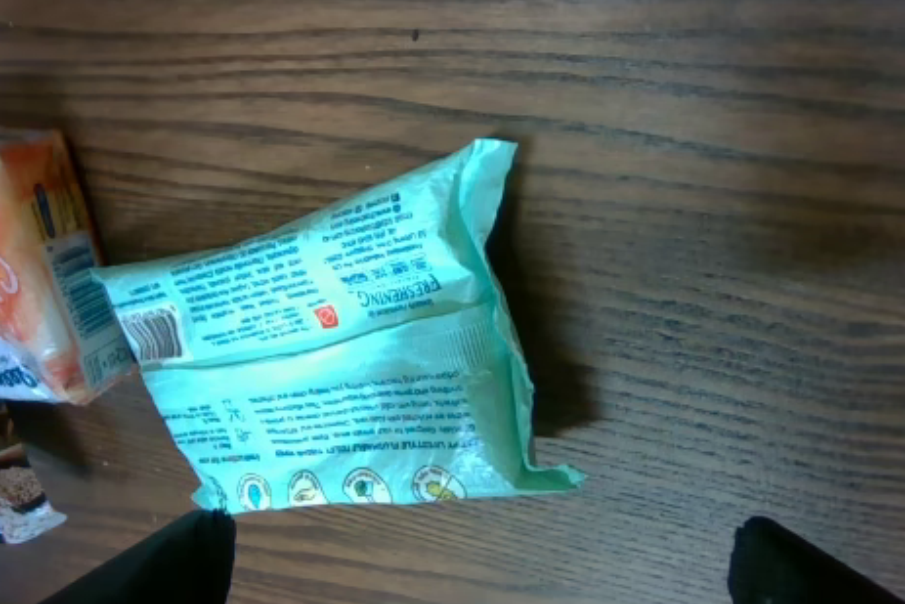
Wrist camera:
Q1. Tell me whether the jaws would still fall short of the packet @ column 323, row 337 once pushed 100 mm along their axis. Yes or no?
A1. no

Q2. Give the up/down error between the gripper's forward axis and the packet @ column 323, row 337, measured in the wrist camera view.
A2. up 7 mm

Q3. For the next grasp on the packet @ column 323, row 337, shift left or shift right?
A3. left

